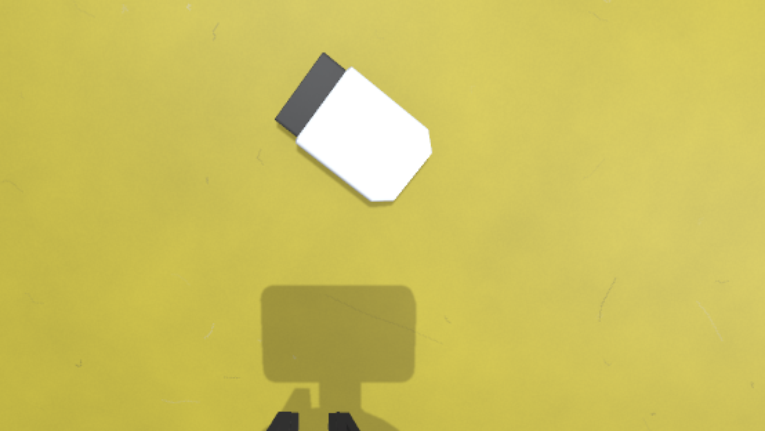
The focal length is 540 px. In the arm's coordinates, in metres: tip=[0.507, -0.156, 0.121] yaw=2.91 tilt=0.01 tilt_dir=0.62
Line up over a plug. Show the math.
Plug: pixel (355, 130)
Where the gripper would land: (315, 334)
Offset right in the image ≈ 0.013 m
Offset up in the image ≈ 0.075 m
Image right, in the arm's axes = (cos(yaw), sin(yaw)) = (cos(2.91), sin(2.91)) = (-0.973, 0.230)
Image up, in the arm's axes = (-sin(yaw), cos(yaw)) = (-0.230, -0.973)
Move = offset right * image right + offset up * image up = 0.013 * (-0.973, 0.230) + 0.075 * (-0.230, -0.973) = (-0.030, -0.070) m
Target = tip + move = (0.507, -0.156) + (-0.030, -0.070) = (0.477, -0.226) m
Distance to move = sqrt((-0.030)^2 + (-0.070)^2) = 0.076 m
Lined up already (within 0.02 m)? 0.076 >= 0.02, so no
